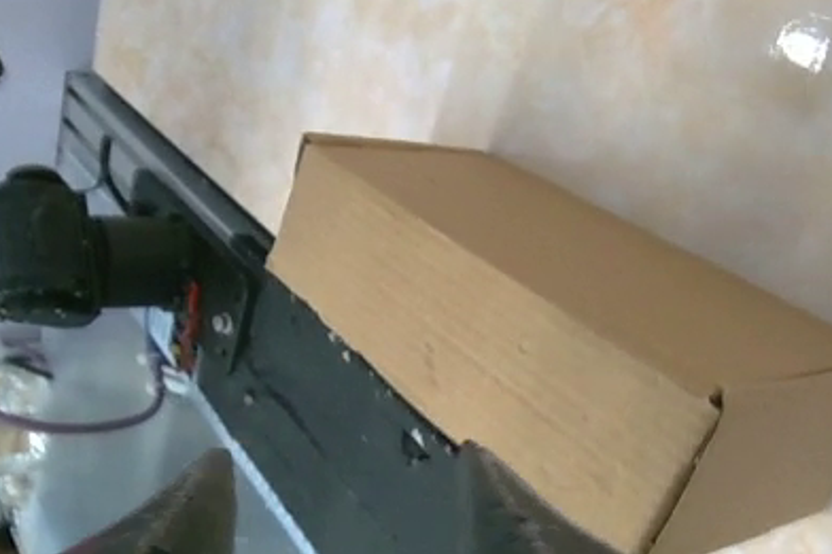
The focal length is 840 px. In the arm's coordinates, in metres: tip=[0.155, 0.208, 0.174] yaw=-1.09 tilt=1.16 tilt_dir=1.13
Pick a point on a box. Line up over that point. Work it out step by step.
Box: pixel (680, 410)
Going straight down, the gripper lands at: (609, 427)
Gap right in the picture ~ 0.018 m
Gap up in the picture ~ 0.006 m
Picture right, in the arm's axes = (cos(yaw), sin(yaw)) = (cos(-1.09), sin(-1.09)) = (0.462, -0.887)
Picture up, in the arm's axes = (-sin(yaw), cos(yaw)) = (0.887, 0.462)
Move = gap right * picture right + gap up * picture up = 0.018 * (0.462, -0.887) + 0.006 * (0.887, 0.462) = (0.014, -0.013) m
Goal = tip + move = (0.155, 0.208) + (0.014, -0.013) = (0.169, 0.195) m
Distance to move = sqrt(0.014**2 + (-0.013)**2) = 0.019 m
Lined up already (within 0.02 m)? 0.019 < 0.02, so yes
